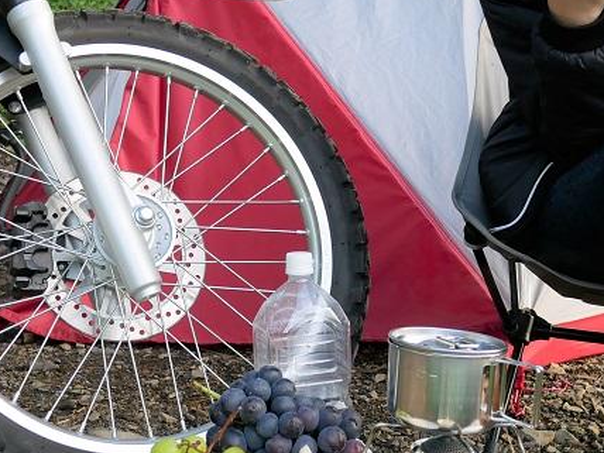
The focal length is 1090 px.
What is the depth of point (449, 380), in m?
1.364
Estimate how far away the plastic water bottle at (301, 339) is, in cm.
183.5
